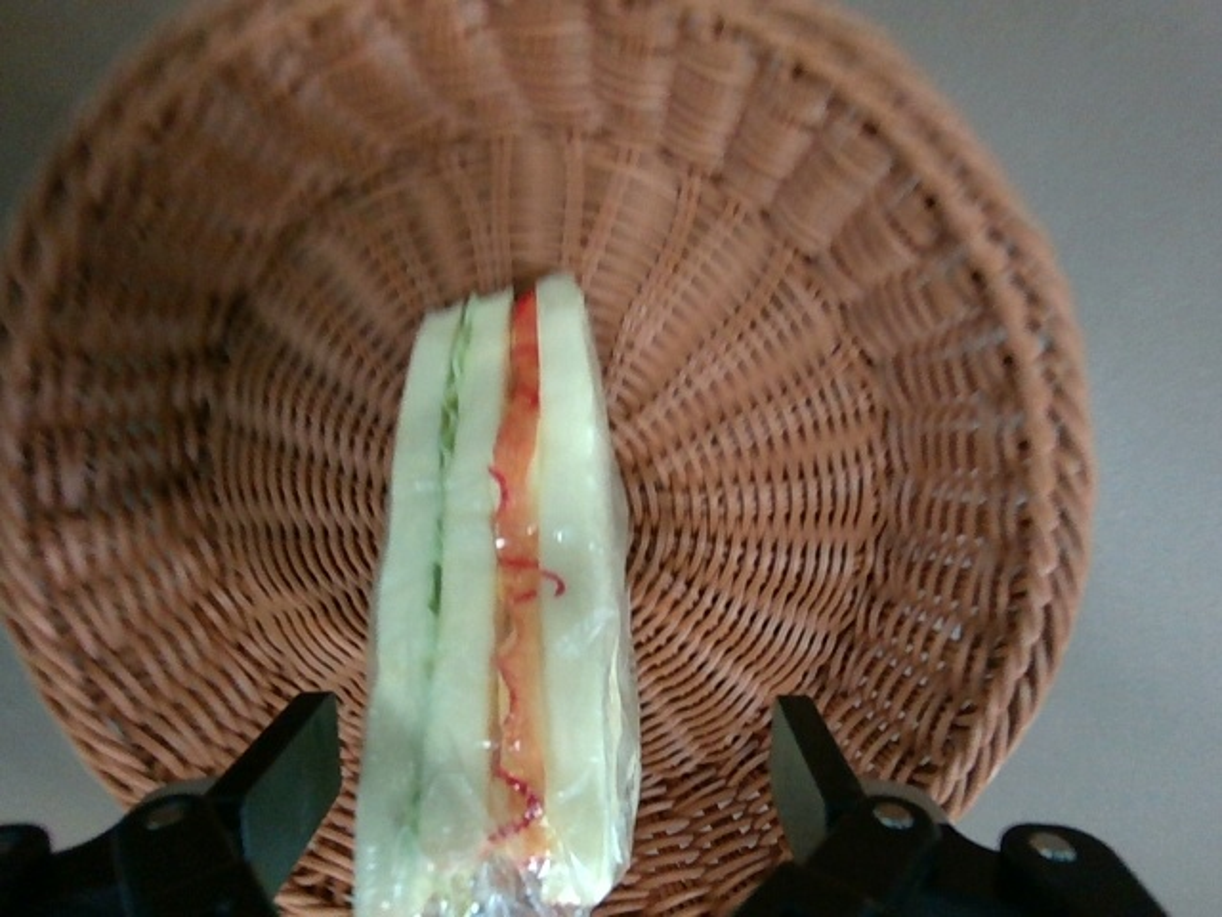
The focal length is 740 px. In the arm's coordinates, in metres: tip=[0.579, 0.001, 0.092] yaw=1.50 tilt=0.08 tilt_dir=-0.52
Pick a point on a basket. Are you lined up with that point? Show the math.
Basket: at (837, 335)
Where the gripper would land: (561, 705)
Gap right in the picture ~ 0.077 m
Gap up in the picture ~ 0.076 m
Picture right, in the arm's axes = (cos(yaw), sin(yaw)) = (cos(1.50), sin(1.50)) = (0.071, 0.997)
Picture up, in the arm's axes = (-sin(yaw), cos(yaw)) = (-0.997, 0.071)
Move = gap right * picture right + gap up * picture up = 0.077 * (0.071, 0.997) + 0.076 * (-0.997, 0.071) = (-0.070, 0.082) m
Goal = tip + move = (0.579, 0.001) + (-0.070, 0.082) = (0.509, 0.083) m
Length of the move = sqrt((-0.070)**2 + 0.082**2) = 0.108 m
Lined up (within 0.02 m)? 0.108 >= 0.02, so no
